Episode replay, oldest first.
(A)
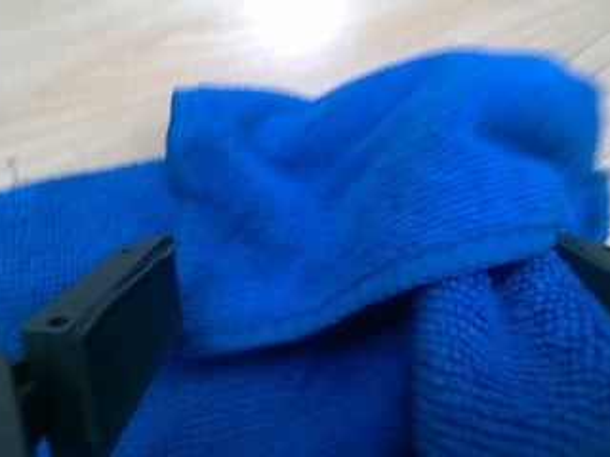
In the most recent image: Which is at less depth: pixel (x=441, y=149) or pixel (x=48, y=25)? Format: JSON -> {"estimate": "pixel (x=441, y=149)"}
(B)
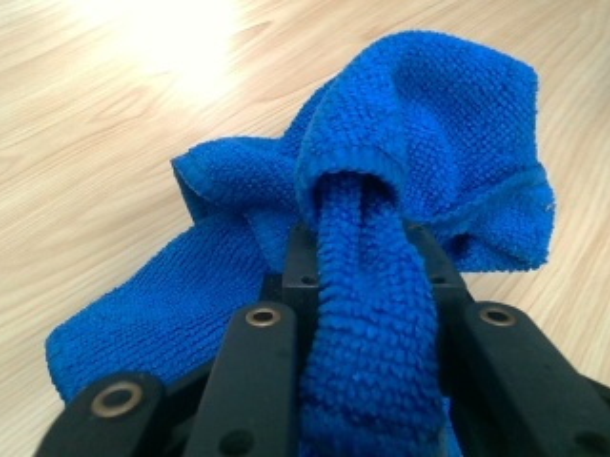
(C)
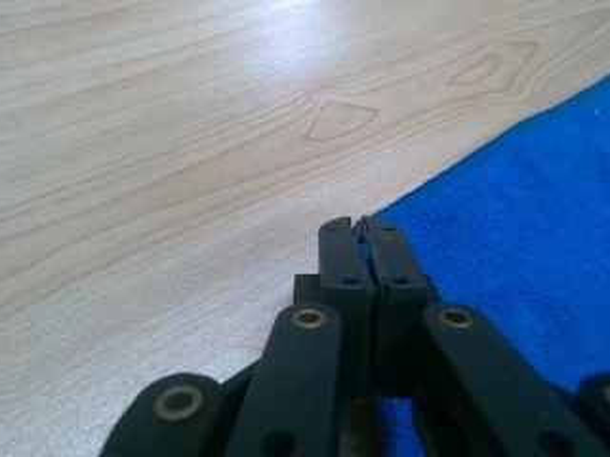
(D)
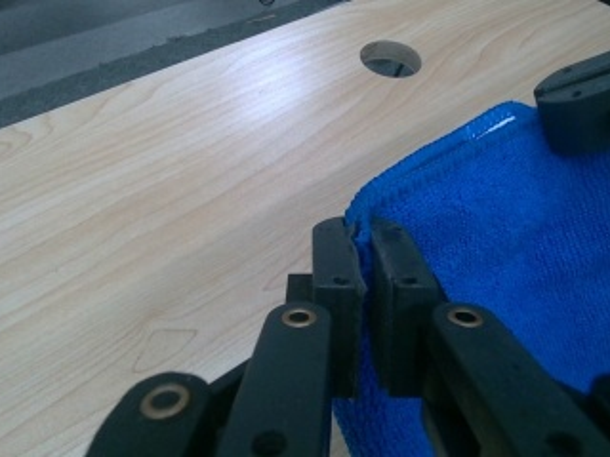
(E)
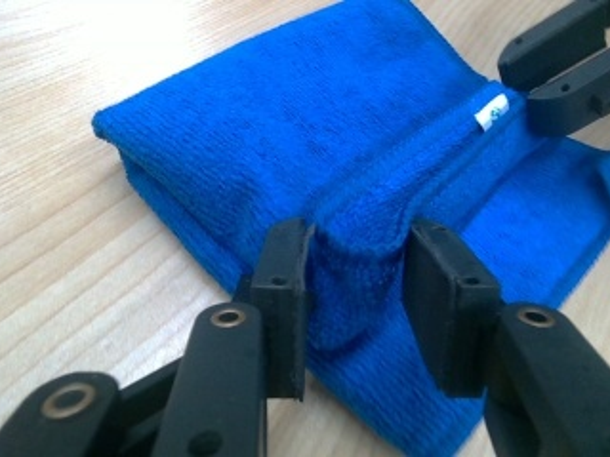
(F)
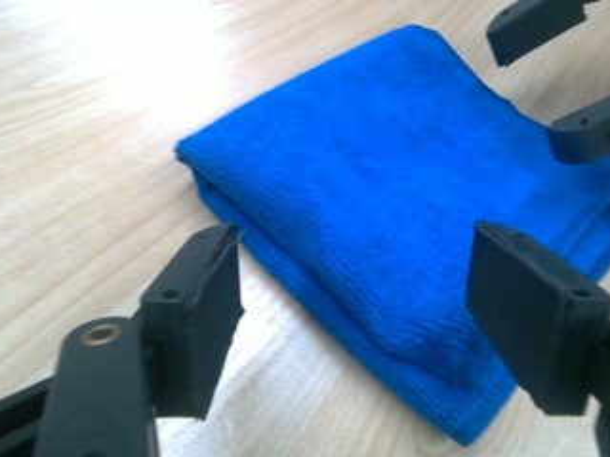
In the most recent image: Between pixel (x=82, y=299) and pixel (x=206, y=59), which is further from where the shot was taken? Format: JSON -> {"estimate": "pixel (x=206, y=59)"}
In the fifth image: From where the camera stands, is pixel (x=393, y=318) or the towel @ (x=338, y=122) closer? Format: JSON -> {"estimate": "pixel (x=393, y=318)"}
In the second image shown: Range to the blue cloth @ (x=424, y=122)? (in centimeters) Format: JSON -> {"estimate_cm": 11.2}
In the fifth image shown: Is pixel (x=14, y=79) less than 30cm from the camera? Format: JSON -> {"estimate": true}
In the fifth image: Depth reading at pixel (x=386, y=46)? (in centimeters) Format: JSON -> {"estimate_cm": 17.7}
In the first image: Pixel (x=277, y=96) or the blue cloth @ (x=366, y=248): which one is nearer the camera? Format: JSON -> {"estimate": "blue cloth @ (x=366, y=248)"}
